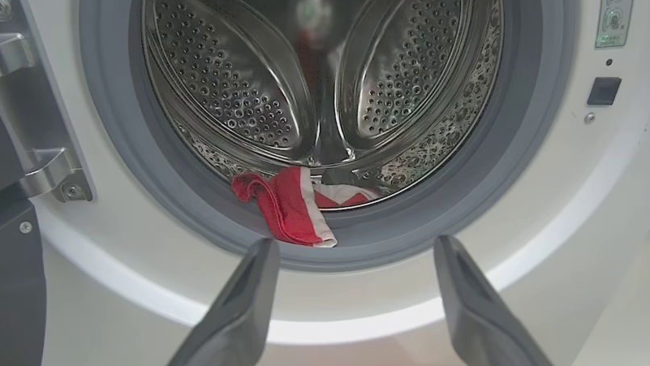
Q1. depth of pixel (x=578, y=206)
Give it in mm. No need to be exact. Number only.
A1. 303

Q2. Which is the more faraway one, pixel (x=87, y=166) or pixel (x=520, y=226)?
A2. pixel (x=520, y=226)

Q3. please estimate depth for pixel (x=398, y=316)
Give it in mm. No need to be exact. Number only.
A3. 360

